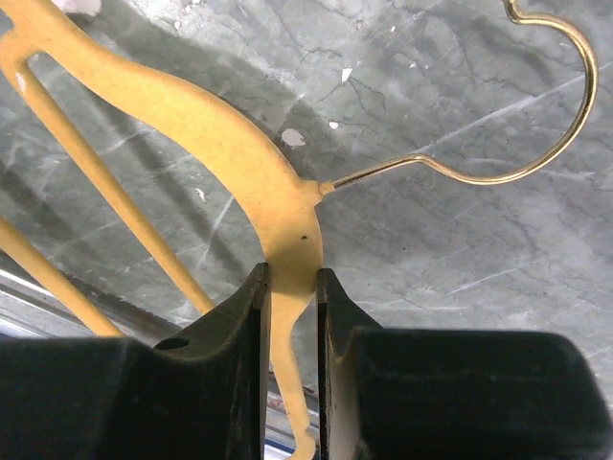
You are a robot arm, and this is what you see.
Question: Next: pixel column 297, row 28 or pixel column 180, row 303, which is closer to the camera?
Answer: pixel column 297, row 28

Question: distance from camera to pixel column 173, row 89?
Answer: 10.8 cm

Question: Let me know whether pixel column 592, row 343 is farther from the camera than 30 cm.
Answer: no

